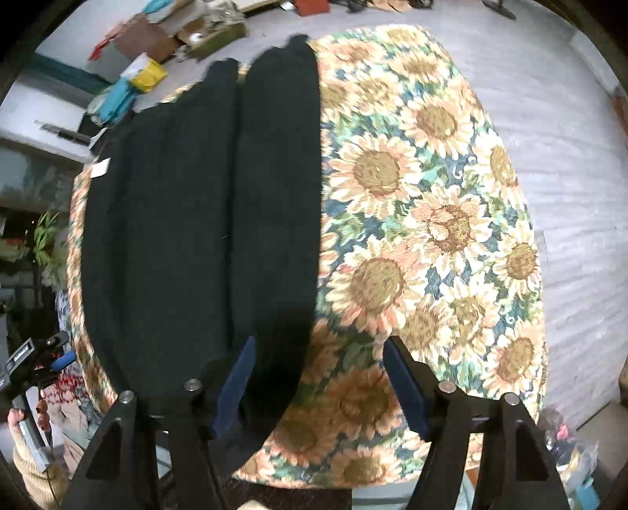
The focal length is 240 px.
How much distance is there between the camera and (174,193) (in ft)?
0.564

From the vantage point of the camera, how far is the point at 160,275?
166 millimetres

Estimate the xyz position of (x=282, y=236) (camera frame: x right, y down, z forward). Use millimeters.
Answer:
(-21, -22, 159)

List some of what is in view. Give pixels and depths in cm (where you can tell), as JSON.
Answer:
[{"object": "small white label", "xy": [102, 168]}, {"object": "sunflower-patterned cloth", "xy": [431, 219]}, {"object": "black knitted garment", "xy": [204, 219], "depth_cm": 16.7}]

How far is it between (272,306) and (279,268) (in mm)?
25

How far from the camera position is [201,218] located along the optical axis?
167 mm

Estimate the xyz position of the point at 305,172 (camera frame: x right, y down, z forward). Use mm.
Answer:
(-6, -69, 162)

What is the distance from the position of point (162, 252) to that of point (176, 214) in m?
0.032

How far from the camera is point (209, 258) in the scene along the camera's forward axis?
0.535ft

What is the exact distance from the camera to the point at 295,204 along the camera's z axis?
6.31 inches

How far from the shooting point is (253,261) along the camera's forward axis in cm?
15.8

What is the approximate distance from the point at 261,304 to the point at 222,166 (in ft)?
0.364

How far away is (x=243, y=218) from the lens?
16.2 cm

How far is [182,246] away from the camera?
0.545ft

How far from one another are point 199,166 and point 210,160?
0.44 inches
